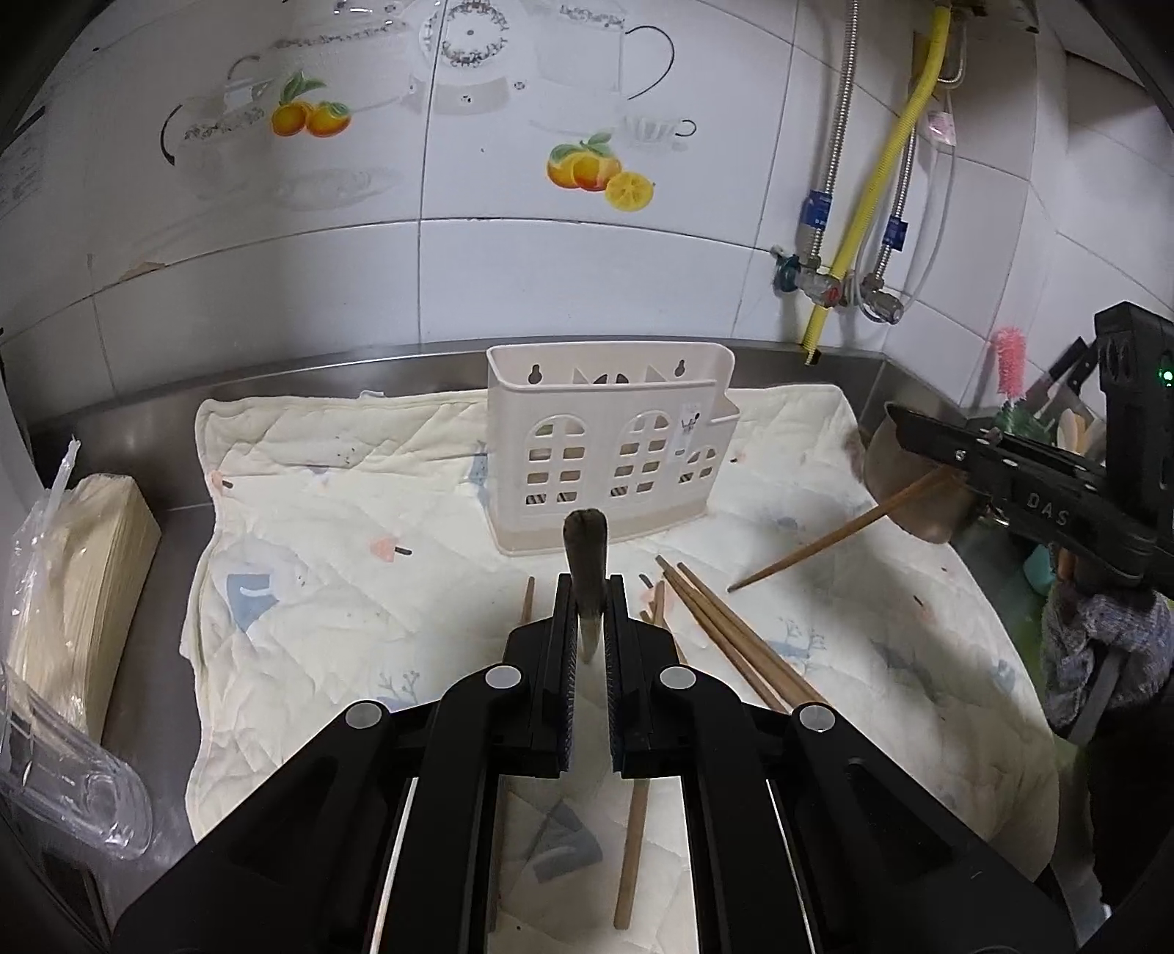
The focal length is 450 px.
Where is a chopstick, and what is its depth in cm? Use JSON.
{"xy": [588, 558], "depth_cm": 11.0}
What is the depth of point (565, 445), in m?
0.287
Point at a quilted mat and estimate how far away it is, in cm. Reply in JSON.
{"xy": [801, 471], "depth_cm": 48.6}
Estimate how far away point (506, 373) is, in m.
0.298
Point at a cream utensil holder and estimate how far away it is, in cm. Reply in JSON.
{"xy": [610, 441], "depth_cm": 29.5}
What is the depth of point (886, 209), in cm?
39.8
